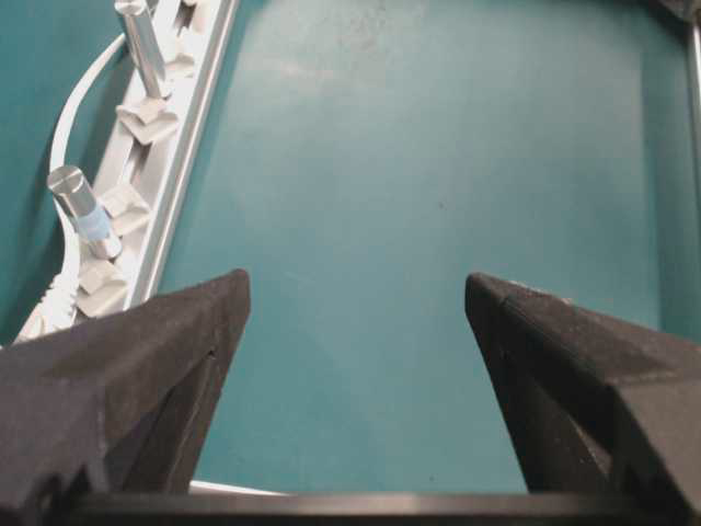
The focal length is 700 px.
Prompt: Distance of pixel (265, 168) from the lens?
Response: Approximately 33.2 cm

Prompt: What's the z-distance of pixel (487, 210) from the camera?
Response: Approximately 32.5 cm

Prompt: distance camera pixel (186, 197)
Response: Approximately 32.2 cm

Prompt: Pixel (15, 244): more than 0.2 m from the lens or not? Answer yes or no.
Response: Yes

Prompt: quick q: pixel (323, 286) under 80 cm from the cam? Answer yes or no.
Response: Yes

